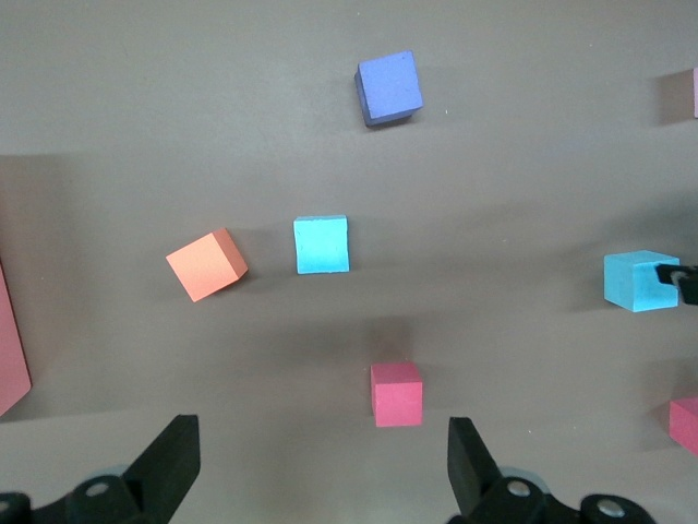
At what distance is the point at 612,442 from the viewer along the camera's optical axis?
2.042 ft

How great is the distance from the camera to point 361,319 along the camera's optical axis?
558mm

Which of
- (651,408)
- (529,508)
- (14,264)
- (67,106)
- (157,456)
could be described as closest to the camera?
(529,508)

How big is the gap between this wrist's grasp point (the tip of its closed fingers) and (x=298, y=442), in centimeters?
46.8

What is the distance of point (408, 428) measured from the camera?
596 mm

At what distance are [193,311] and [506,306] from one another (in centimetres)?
41.2

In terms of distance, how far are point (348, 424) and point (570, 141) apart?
473 millimetres

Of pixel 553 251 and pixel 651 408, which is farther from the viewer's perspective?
pixel 651 408

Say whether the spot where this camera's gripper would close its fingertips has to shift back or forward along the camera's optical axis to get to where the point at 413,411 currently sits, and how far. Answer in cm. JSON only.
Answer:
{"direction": "forward", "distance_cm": 35.8}

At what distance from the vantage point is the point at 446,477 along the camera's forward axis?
0.616 meters

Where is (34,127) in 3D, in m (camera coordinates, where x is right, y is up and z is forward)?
(-0.367, 0.161, 0.484)

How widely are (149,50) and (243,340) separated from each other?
361 mm

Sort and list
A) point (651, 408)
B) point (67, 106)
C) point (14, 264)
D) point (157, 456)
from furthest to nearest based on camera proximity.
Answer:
1. point (651, 408)
2. point (14, 264)
3. point (67, 106)
4. point (157, 456)

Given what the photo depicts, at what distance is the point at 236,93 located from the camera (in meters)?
0.491

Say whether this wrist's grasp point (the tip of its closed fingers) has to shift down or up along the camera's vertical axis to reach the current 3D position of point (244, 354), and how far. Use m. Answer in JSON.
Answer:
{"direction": "down", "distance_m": 0.053}

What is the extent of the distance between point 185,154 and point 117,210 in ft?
0.357

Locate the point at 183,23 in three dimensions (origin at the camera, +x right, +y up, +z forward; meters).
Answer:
(-0.190, 0.274, 0.472)

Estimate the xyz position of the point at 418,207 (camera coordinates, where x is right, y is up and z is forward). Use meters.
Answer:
(0.083, 0.074, 0.533)

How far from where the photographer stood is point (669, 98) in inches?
20.63

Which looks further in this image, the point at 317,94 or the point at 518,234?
the point at 518,234

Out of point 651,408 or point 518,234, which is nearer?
point 518,234

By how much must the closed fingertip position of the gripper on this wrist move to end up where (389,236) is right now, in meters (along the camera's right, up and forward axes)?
(0.058, 0.101, 0.374)

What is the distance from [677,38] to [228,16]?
53.6 centimetres

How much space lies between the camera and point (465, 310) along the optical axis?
56.5cm

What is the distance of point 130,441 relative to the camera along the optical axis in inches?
22.54

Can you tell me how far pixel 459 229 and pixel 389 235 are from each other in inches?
3.55

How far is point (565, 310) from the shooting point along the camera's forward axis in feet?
1.885
